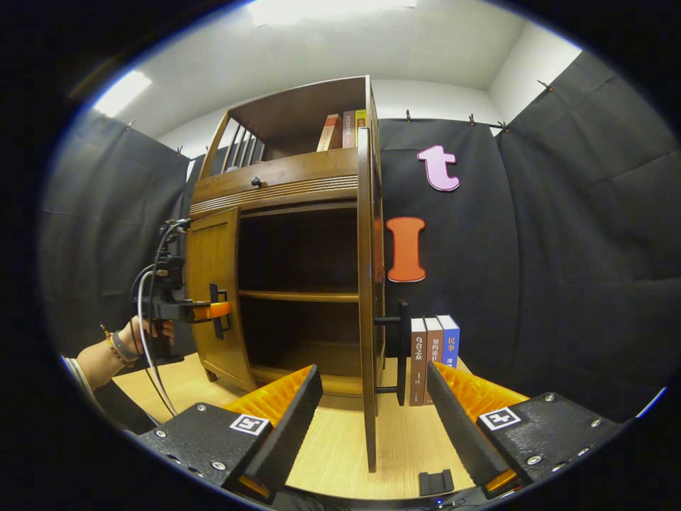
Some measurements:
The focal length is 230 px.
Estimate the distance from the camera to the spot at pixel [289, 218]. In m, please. 0.514 m
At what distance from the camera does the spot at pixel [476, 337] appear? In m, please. 0.740 m
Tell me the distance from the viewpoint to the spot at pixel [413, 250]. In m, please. 0.834 m
